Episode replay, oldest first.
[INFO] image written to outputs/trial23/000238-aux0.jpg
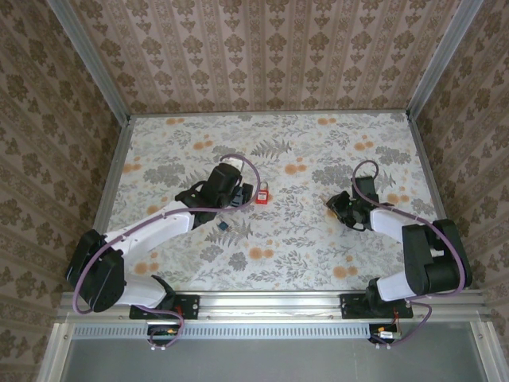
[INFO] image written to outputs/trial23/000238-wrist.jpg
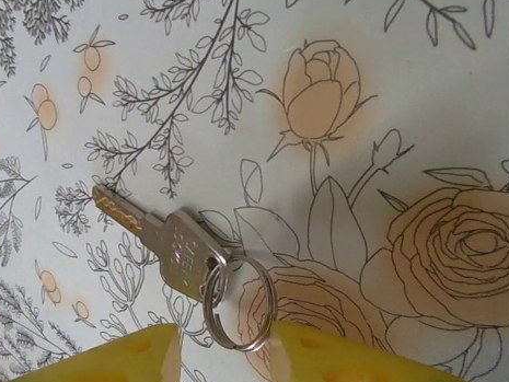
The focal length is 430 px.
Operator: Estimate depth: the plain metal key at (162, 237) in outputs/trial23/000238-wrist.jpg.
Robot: Looking through the camera, the plain metal key at (162, 237) in outputs/trial23/000238-wrist.jpg is about 11.3 cm away.
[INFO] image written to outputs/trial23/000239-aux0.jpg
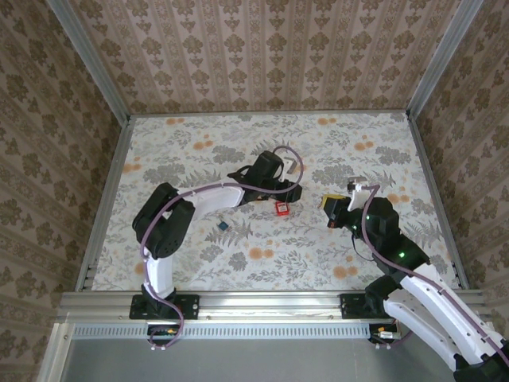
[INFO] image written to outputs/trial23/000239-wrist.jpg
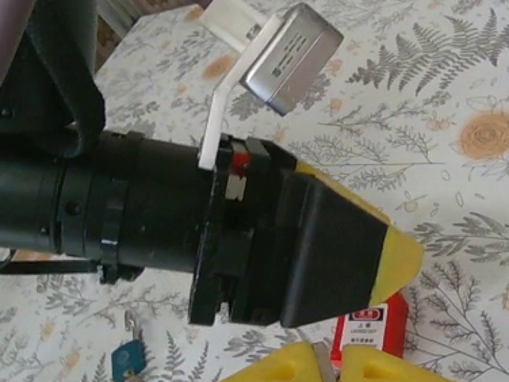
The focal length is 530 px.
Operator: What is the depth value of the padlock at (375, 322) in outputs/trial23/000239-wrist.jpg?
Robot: Judging by eye, the padlock at (375, 322) in outputs/trial23/000239-wrist.jpg is 31.1 cm from the camera.
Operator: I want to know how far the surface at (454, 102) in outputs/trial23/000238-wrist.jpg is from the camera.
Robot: The camera sees the surface at (454, 102) in outputs/trial23/000238-wrist.jpg at a depth of 7.2 cm.
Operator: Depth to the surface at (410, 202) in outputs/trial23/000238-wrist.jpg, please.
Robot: The camera sees the surface at (410, 202) in outputs/trial23/000238-wrist.jpg at a depth of 8.0 cm.
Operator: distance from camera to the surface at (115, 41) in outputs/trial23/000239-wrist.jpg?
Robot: Seen from the camera, the surface at (115, 41) in outputs/trial23/000239-wrist.jpg lies at a depth of 95.0 cm.
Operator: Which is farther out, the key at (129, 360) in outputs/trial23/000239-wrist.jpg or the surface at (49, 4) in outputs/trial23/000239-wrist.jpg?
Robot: Of the two, the key at (129, 360) in outputs/trial23/000239-wrist.jpg and the surface at (49, 4) in outputs/trial23/000239-wrist.jpg, the farther is the key at (129, 360) in outputs/trial23/000239-wrist.jpg.
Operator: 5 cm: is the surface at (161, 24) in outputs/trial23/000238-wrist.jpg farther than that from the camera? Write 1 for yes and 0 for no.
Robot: 1
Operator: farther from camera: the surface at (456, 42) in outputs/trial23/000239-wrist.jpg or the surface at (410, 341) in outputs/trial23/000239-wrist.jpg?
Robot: Given the surface at (456, 42) in outputs/trial23/000239-wrist.jpg and the surface at (410, 341) in outputs/trial23/000239-wrist.jpg, the farther one from the lens is the surface at (456, 42) in outputs/trial23/000239-wrist.jpg.
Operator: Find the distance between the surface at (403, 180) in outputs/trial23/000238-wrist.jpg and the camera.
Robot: The camera is separated from the surface at (403, 180) in outputs/trial23/000238-wrist.jpg by 8.0 cm.
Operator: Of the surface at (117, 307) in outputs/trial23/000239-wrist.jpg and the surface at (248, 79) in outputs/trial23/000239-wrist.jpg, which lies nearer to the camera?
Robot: Checking the surface at (117, 307) in outputs/trial23/000239-wrist.jpg against the surface at (248, 79) in outputs/trial23/000239-wrist.jpg, the one with less depth is the surface at (248, 79) in outputs/trial23/000239-wrist.jpg.
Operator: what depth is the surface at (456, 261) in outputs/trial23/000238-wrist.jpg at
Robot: The camera is separated from the surface at (456, 261) in outputs/trial23/000238-wrist.jpg by 7.9 cm.
